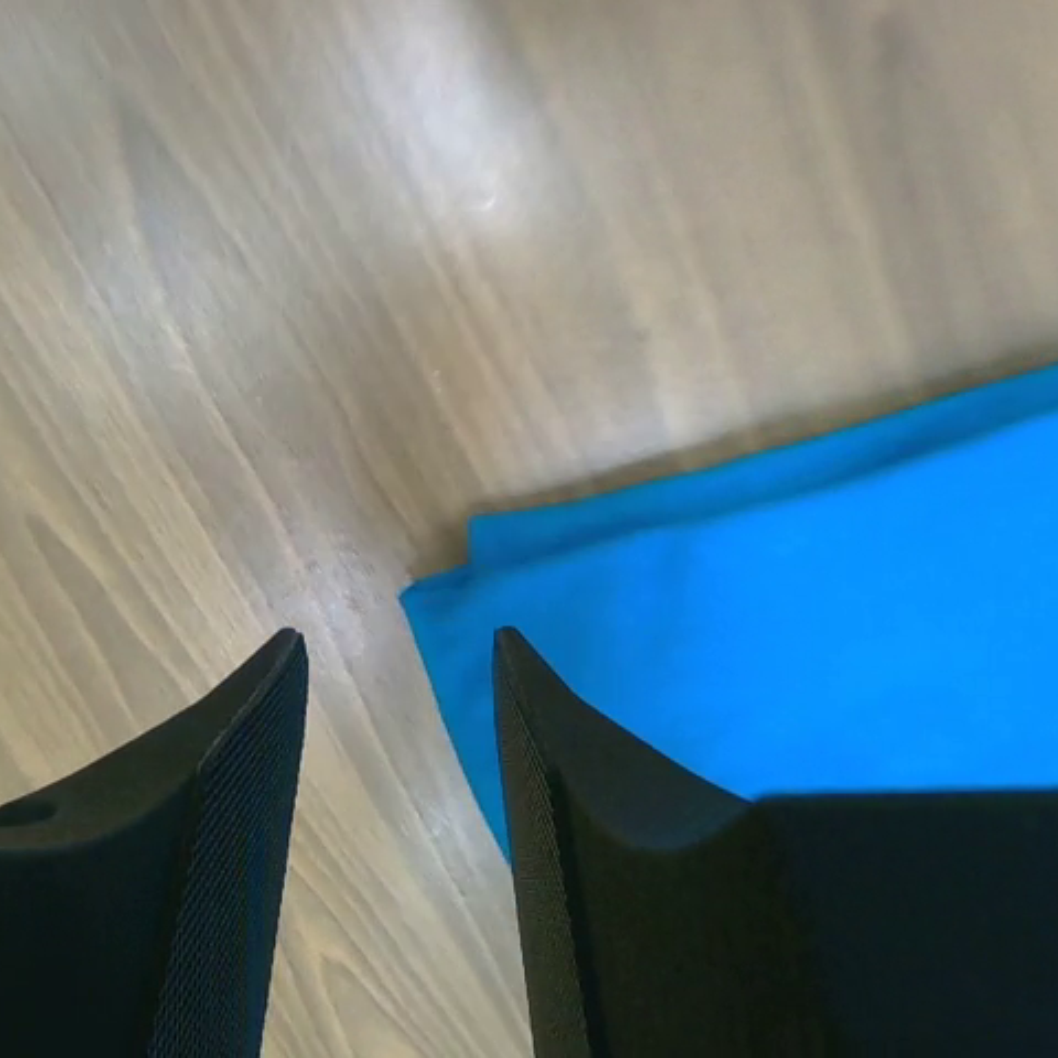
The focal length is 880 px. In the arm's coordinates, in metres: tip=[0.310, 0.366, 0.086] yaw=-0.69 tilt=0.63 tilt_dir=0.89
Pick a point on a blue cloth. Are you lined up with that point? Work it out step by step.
Blue cloth: pixel (880, 605)
Spot straight below the gripper: (408, 552)
Gap right in the picture ≈ 0.104 m
Gap up in the picture ≈ -0.006 m
Picture right, in the arm's axes = (cos(yaw), sin(yaw)) = (cos(-0.69), sin(-0.69)) = (0.771, -0.637)
Picture up, in the arm's axes = (-sin(yaw), cos(yaw)) = (0.637, 0.771)
Move = gap right × picture right + gap up × picture up = 0.104 × (0.771, -0.637) + (-0.006) × (0.637, 0.771) = (0.076, -0.071) m
Target = tip + move = (0.310, 0.366) + (0.076, -0.071) = (0.386, 0.295) m
Distance to move = √(0.076² + (-0.071)²) = 0.104 m
Lined up (within 0.02 m)? 0.104 ≥ 0.02, so no
